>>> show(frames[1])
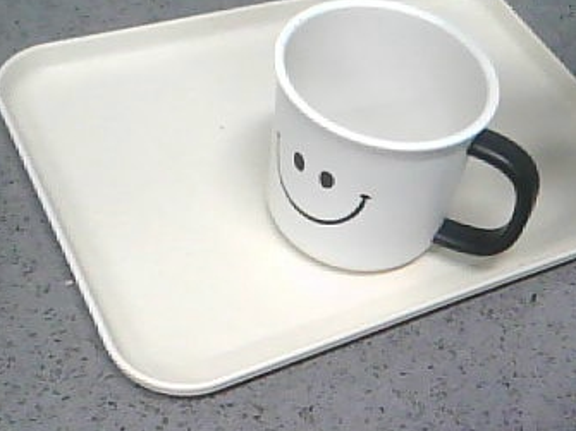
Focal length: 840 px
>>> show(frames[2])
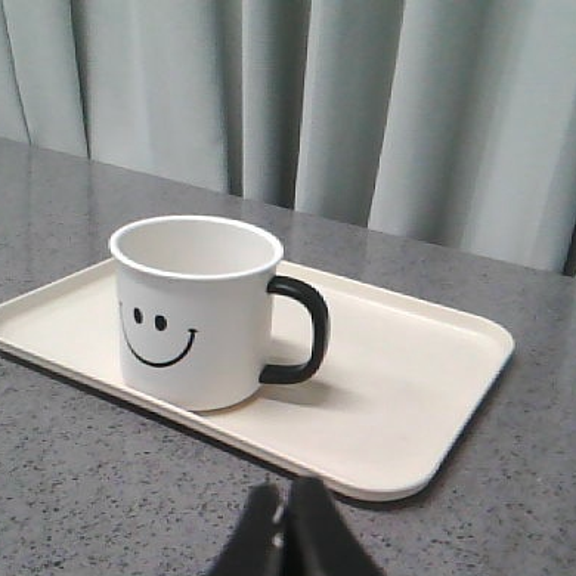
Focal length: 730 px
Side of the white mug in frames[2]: left.
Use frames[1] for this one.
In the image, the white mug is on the right.
